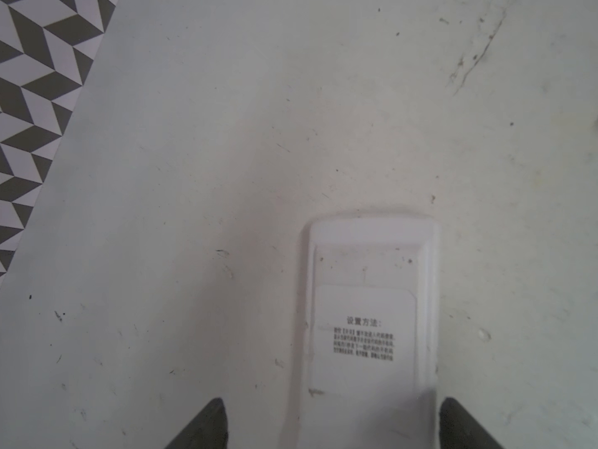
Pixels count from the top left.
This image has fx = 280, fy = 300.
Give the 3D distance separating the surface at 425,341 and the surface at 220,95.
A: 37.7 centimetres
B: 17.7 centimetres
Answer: B
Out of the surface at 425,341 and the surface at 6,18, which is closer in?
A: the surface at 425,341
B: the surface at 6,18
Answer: A
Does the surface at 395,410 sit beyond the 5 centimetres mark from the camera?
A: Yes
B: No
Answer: A
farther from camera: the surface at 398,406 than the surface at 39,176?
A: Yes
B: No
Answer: B
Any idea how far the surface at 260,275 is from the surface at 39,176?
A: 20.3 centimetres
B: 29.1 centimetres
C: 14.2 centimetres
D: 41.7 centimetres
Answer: B
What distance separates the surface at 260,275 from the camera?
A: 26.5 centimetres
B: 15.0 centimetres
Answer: B
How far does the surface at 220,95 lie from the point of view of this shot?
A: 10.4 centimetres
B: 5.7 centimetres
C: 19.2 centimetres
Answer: C
